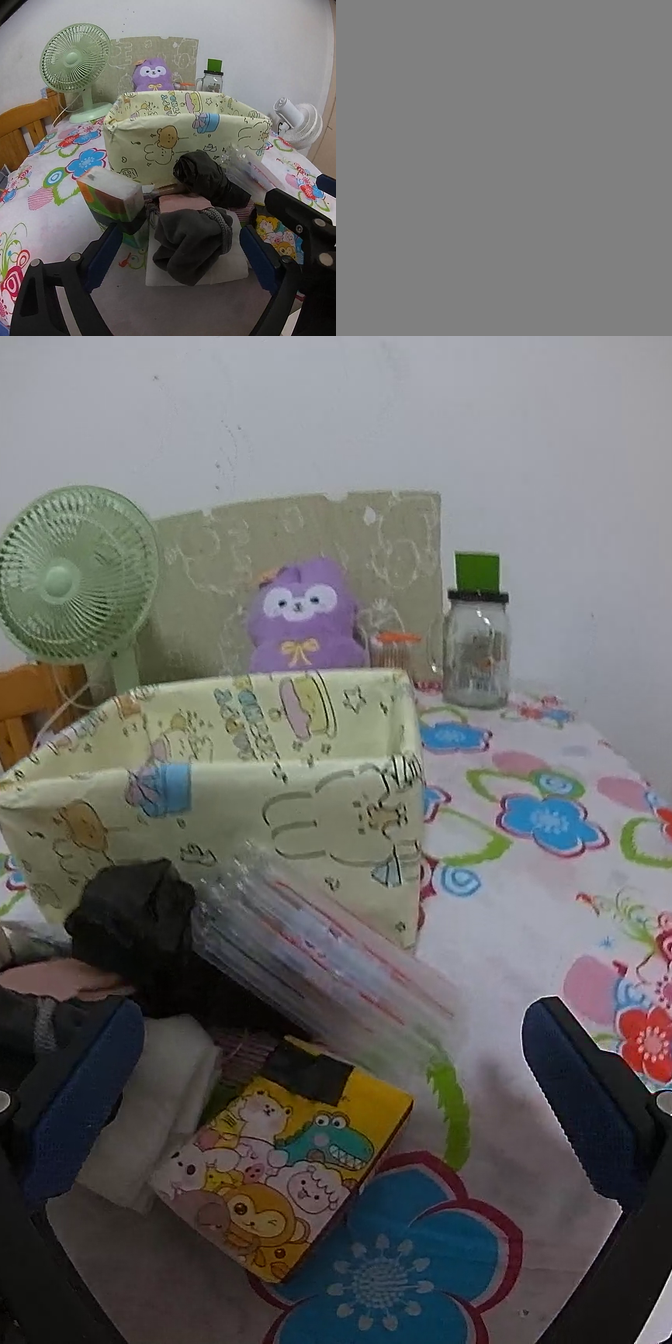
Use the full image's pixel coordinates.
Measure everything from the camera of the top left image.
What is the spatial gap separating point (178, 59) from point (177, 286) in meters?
0.70

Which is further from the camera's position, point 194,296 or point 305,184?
point 305,184

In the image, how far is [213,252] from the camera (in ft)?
0.30

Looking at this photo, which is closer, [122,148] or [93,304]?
[93,304]

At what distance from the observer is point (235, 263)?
10.6cm

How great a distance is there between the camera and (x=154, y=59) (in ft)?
1.66

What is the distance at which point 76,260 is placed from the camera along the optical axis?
62 mm

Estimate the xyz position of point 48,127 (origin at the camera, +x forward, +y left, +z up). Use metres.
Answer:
(0.568, 0.557, 0.200)

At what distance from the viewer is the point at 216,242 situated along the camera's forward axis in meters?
0.09

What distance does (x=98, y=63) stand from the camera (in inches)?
13.56

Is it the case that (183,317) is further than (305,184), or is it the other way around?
(305,184)

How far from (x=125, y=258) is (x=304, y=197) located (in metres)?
0.27

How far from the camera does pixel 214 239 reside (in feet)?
0.30

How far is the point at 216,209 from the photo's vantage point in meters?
0.10

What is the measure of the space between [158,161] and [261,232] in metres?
0.13

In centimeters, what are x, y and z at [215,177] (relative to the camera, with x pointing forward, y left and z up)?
(13.4, -4.1, -0.8)

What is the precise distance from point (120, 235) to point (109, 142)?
8.5 centimetres
